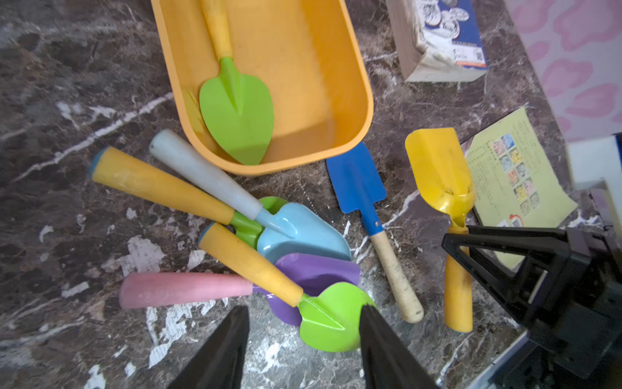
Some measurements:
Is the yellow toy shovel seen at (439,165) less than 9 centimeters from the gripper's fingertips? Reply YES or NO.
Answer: NO.
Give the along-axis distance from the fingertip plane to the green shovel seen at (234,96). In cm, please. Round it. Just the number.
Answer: 18
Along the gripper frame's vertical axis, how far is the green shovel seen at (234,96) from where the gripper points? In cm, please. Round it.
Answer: 7 up
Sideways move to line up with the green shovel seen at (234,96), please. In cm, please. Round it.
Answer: 7 to the left
